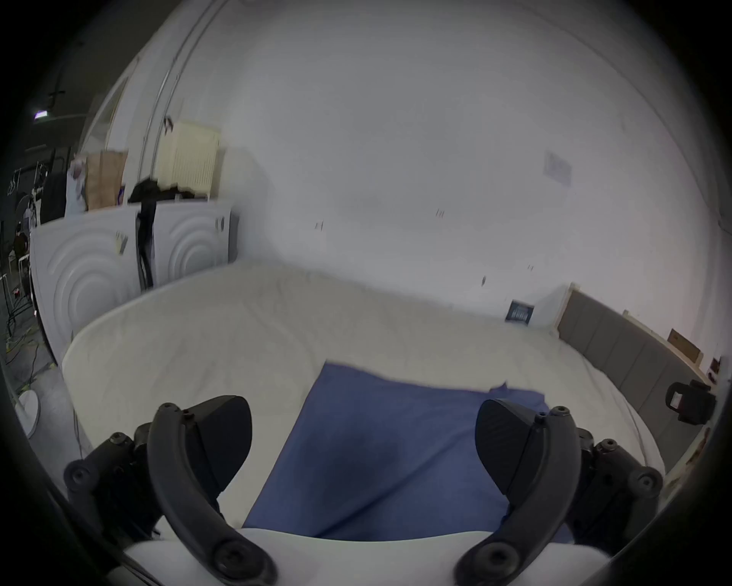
Using depth, how far is the point at (524,286) from the point at (379,136)? Tell me briefly.
Looks like 1.180 m.
Please tell me whether the point at (379,136) or the point at (490,385) is farther from the camera. Answer in a sentence.
The point at (379,136), it's more distant.
how far apart the point at (363,346) and the point at (361,393)
Tell me briefly.
Best guess: 0.181 m.
Estimate depth: the point at (524,286). Answer in a sentence.
I'd estimate 1.056 m.
What's the distance from my viewpoint to the point at (514,176)? Tell me briefly.
0.894 m.
